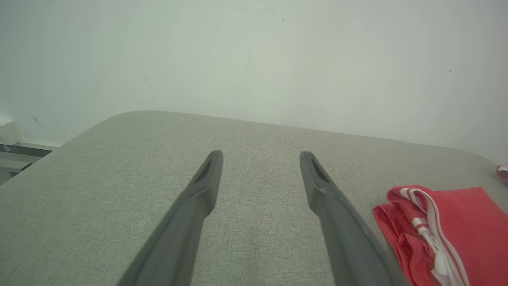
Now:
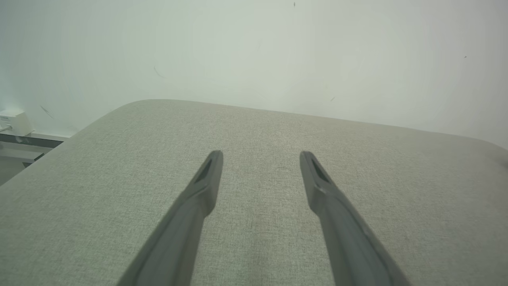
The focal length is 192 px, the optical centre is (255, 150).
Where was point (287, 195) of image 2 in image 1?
[266, 211]
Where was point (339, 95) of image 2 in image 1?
[328, 107]
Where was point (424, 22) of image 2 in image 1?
[408, 38]
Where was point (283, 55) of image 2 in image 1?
[273, 68]
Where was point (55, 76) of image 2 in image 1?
[46, 86]
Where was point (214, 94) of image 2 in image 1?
[205, 105]
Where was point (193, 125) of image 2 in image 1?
[179, 138]
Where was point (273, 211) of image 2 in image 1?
[250, 228]
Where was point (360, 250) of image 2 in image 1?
on the gripper
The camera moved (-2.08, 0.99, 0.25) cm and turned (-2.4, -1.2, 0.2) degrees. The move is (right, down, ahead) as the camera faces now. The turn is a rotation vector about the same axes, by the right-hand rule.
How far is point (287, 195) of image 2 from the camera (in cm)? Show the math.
Same point in image 1: (266, 211)
Lens distortion: small
With the camera's turn undone = (266, 211) rotated by (2.4, 1.2, -0.2) degrees = (270, 202)
Disparity in x = 270 − 287 = -17 px
Pixels from centre = 270 − 255 = 15 px
Depth = (focal length × move right − pixels from centre × move ahead) ÷ disparity = (192 × (-2.08) − 15 × 0.25) ÷ (-17) = (-399.36 − 3.75) ÷ (-17) = -403.11 ÷ (-17) = 23.7 cm
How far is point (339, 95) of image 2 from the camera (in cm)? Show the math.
Same point in image 1: (328, 107)
Lens distortion: small
With the camera's turn undone = (328, 107) rotated by (2.4, 1.2, -0.2) degrees = (333, 98)
Disparity in x = 333 − 339 = -6 px, too small to triangulate
Depth ≈ 64.6 cm
